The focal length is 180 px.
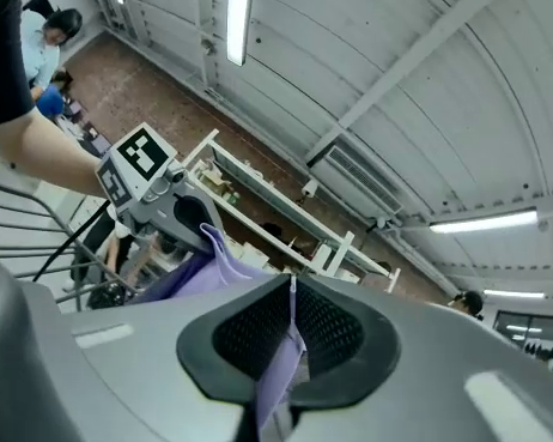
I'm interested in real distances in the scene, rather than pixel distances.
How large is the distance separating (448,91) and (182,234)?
175.9 cm

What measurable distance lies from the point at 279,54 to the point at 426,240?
12.171ft

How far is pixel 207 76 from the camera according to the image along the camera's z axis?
207.6cm

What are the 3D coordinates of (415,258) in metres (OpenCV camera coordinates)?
(2.464, 0.765, 2.762)

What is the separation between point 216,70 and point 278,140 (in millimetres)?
1477

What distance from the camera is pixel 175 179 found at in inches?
8.84

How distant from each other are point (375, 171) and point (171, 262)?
8.428ft

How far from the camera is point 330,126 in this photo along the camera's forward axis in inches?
75.39

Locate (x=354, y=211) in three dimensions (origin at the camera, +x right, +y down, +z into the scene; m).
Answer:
(1.220, -0.124, 2.680)

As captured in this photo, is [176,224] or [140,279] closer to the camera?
[176,224]

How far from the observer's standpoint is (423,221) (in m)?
1.756

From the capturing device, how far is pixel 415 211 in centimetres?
226.4

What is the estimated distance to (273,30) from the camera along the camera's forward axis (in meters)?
1.133

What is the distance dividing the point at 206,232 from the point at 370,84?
1732 mm

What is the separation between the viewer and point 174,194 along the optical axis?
23.3cm

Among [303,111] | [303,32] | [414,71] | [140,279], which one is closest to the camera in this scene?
[414,71]

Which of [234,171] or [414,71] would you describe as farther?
[234,171]

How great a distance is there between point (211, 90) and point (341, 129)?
6.992 ft

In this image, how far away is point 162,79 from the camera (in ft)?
7.285

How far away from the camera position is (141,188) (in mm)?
172

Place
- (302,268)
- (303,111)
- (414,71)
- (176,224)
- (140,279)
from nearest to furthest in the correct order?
(176,224)
(414,71)
(140,279)
(303,111)
(302,268)

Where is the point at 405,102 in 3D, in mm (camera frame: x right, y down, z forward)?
(1090, -967, 1098)

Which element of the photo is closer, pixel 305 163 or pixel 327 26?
pixel 327 26
